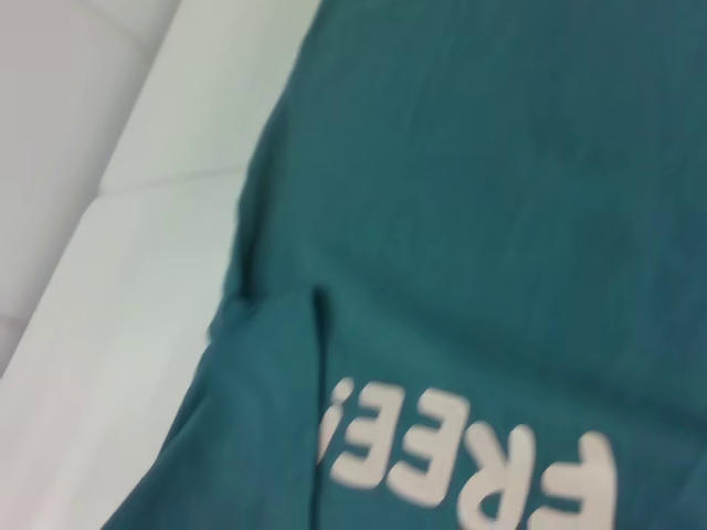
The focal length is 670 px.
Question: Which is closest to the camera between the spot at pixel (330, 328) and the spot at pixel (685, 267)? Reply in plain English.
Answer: The spot at pixel (685, 267), it seems.

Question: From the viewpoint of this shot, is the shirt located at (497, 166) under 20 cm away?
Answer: no

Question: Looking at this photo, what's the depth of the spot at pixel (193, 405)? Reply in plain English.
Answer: It's about 45.4 cm away.

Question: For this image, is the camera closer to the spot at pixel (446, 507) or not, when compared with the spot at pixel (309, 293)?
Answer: yes

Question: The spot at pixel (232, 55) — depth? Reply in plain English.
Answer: Somewhere near 69.6 cm.

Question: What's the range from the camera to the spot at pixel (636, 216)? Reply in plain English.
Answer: Estimated at 31.4 cm.

